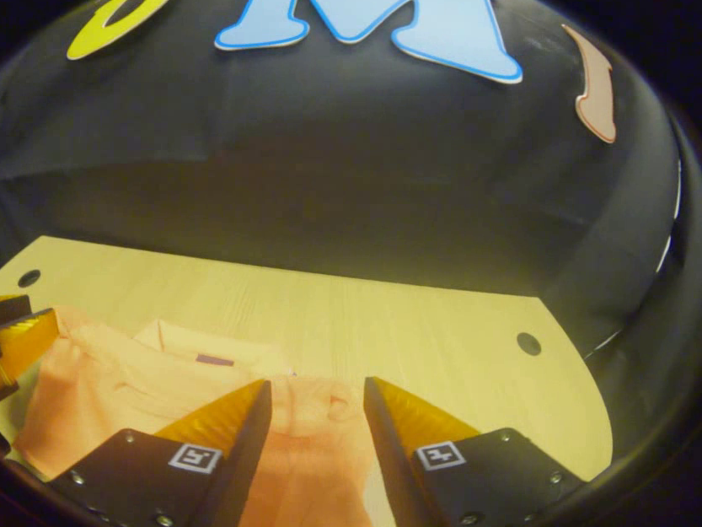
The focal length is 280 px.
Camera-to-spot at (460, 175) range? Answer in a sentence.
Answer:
Seen from the camera, the spot at (460, 175) lies at a depth of 11.7 inches.
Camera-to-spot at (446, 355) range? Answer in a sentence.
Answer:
Seen from the camera, the spot at (446, 355) lies at a depth of 11.8 inches.
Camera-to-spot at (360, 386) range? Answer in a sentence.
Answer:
Seen from the camera, the spot at (360, 386) lies at a depth of 9.5 inches.
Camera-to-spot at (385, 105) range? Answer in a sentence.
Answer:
Seen from the camera, the spot at (385, 105) lies at a depth of 9.5 inches.
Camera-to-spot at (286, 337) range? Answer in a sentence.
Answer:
Seen from the camera, the spot at (286, 337) lies at a depth of 10.8 inches.
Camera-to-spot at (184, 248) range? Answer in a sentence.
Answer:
Seen from the camera, the spot at (184, 248) lies at a depth of 13.5 inches.
